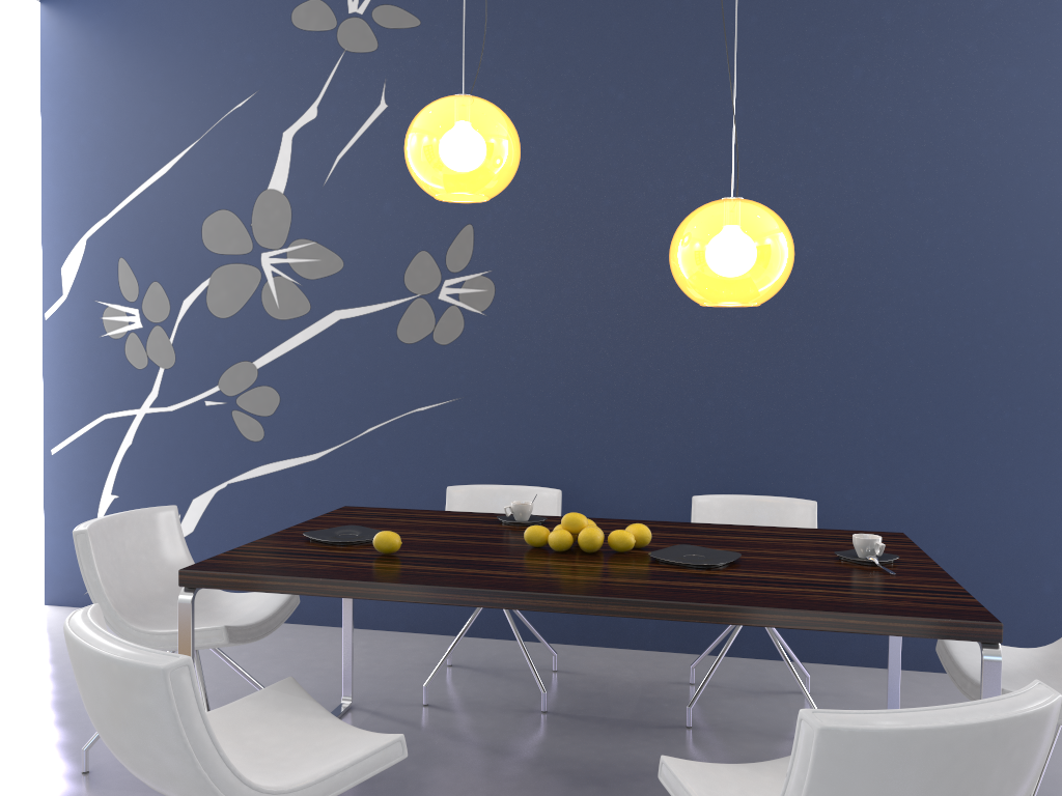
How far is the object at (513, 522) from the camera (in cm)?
325.1
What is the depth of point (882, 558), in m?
2.694
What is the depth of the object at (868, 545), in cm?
269.7
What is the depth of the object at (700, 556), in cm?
267.8
